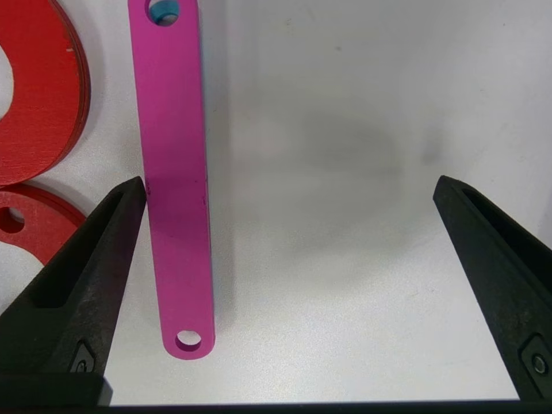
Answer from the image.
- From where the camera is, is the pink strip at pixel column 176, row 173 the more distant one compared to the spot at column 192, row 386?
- no
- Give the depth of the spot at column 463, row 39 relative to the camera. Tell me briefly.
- It's 12.3cm away.
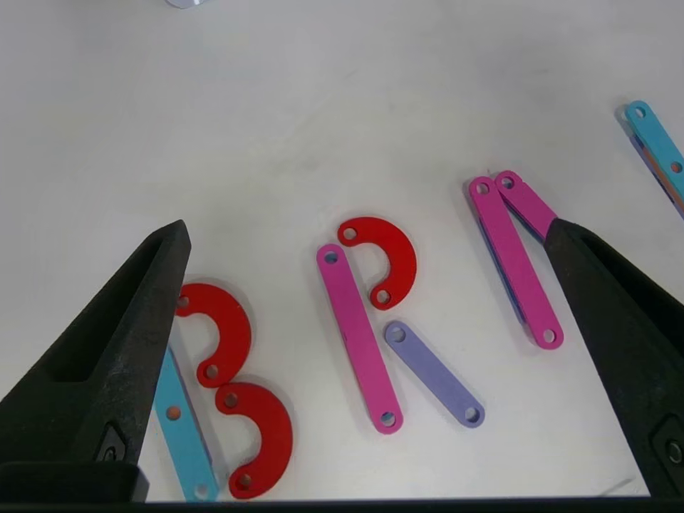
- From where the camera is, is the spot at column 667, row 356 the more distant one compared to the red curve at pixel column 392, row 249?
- no
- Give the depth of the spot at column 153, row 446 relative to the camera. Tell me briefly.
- It's 29.3cm away.
